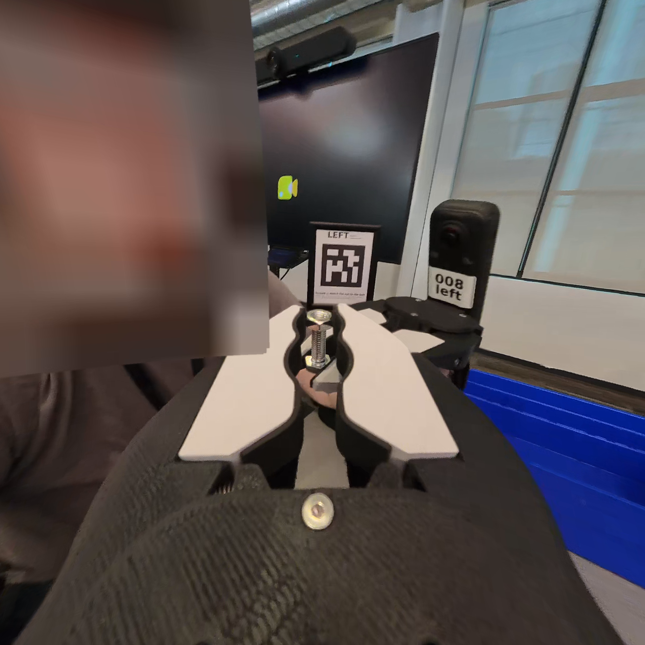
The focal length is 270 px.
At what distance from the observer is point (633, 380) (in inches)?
82.95

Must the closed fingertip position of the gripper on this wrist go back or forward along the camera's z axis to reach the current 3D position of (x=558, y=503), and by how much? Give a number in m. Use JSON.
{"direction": "forward", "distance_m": 0.153}

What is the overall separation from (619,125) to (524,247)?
0.93m

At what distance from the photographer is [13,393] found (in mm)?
219

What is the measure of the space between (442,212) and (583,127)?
2.93m

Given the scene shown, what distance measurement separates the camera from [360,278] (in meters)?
0.99

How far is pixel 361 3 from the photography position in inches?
80.60

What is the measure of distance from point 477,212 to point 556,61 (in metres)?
3.08

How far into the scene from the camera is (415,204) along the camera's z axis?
7.989ft

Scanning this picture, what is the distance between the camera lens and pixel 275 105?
5.469ft

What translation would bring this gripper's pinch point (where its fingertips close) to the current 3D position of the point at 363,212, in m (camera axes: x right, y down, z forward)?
(0.231, -0.602, 1.351)

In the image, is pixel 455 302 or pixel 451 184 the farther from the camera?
pixel 451 184

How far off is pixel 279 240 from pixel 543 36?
98.01 inches

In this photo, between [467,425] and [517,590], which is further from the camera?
[467,425]

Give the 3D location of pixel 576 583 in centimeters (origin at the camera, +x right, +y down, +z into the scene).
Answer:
(4.2, 4.3, 4.5)

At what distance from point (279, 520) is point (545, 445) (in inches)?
23.36

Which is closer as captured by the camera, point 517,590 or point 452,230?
point 517,590

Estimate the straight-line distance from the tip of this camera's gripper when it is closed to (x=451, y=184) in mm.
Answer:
2926

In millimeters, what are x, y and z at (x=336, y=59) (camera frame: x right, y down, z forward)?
(70, -1320, 1361)

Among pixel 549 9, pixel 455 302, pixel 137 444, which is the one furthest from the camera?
pixel 549 9

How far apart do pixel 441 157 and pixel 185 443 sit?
3.09 metres

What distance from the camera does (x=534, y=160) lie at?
2.20 meters

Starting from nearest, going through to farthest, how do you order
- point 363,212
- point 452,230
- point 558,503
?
point 452,230
point 558,503
point 363,212

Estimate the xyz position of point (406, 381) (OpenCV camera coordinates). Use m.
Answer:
(0.026, 0.018, 0.084)

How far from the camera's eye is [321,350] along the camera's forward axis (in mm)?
147

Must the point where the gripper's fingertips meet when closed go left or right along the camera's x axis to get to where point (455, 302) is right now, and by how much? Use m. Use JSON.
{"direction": "right", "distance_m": 0.114}

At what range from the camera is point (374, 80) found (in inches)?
51.51
